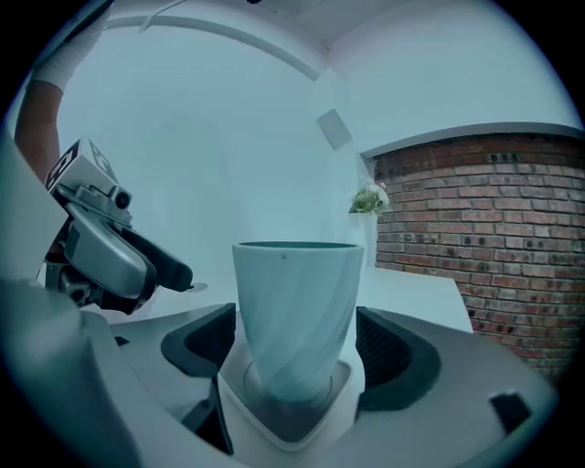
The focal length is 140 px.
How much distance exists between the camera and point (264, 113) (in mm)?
511

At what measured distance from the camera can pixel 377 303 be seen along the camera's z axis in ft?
0.862

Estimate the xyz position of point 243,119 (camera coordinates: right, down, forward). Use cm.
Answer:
(-20.5, -48.6, 46.0)

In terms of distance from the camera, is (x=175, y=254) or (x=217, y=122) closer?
(x=175, y=254)

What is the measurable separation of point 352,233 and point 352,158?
482 mm

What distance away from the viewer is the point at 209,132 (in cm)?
39.4

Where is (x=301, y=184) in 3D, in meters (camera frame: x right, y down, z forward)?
(0.042, -0.245, 0.640)

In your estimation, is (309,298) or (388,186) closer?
(309,298)

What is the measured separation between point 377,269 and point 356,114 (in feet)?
3.057

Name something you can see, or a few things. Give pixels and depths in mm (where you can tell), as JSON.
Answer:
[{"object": "grey square coaster", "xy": [291, 424]}, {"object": "pale blue ribbed cup", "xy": [293, 315], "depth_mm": 54}]

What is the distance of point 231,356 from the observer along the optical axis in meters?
0.104

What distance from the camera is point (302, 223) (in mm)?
646

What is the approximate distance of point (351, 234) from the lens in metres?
0.501

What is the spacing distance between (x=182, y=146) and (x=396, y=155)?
104.8 centimetres

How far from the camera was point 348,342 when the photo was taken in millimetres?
148

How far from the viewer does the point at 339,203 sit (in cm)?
75.6

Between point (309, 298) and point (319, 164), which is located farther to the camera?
point (319, 164)

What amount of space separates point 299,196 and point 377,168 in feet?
1.874
